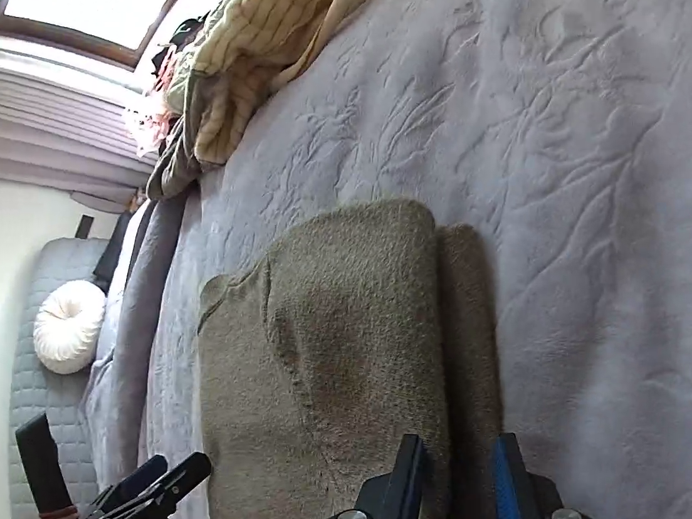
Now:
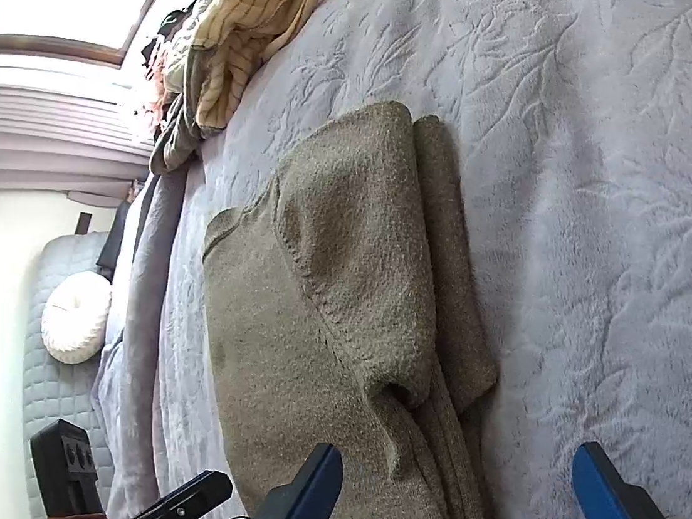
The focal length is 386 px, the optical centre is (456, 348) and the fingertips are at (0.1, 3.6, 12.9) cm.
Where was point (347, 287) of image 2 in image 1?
[357, 438]
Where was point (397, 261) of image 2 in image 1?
[413, 435]
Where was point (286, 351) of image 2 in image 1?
[279, 479]
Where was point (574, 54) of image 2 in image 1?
[657, 173]
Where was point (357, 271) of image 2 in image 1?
[366, 425]
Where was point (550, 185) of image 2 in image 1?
[611, 368]
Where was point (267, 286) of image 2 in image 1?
[254, 392]
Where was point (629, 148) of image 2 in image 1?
out of view
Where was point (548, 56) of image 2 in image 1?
[624, 171]
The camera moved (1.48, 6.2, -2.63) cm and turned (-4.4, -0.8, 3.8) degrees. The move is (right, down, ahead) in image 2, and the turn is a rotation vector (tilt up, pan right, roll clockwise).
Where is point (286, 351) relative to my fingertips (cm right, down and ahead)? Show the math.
In image 1: (279, 479)
Lens distortion: too large to triangulate
Estimated depth ≈ 20.1 cm
Right of the camera ≈ -9.5 cm
Down from the camera ≈ 0.2 cm
From the fingertips = (right, down, depth) − fingertips = (-9.5, 0.2, 20.1) − (0.1, 3.6, 12.9) = (-9.6, -3.4, 7.2) cm
Between the fingers? no
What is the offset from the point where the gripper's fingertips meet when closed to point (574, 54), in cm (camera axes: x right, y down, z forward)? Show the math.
In image 1: (657, 173)
Lens distortion: noticeable, but triangulation still works here
Without the rotation = (657, 173) rotated by (4.4, 0.8, -3.8) degrees = (659, 120)
Parallax in x = 659 − 574 = 85 px
Pixels from centre = 659 − 456 = 203 px
Depth = (focal length × move right − pixels from centre × move ahead) ÷ parallax = (386 × 1.48 − 203 × (-2.63)) ÷ 85 = (571.28 − (-533.89)) ÷ 85 = 1105.17 ÷ 85 = 13.0 cm
Right of the camera ≈ 5.3 cm
Down from the camera ≈ -13.3 cm
From the fingertips = (right, down, depth) − fingertips = (5.3, -13.3, 13.0) − (0.1, 3.6, 12.9) = (5.2, -16.9, 0.1) cm
Between the fingers? no
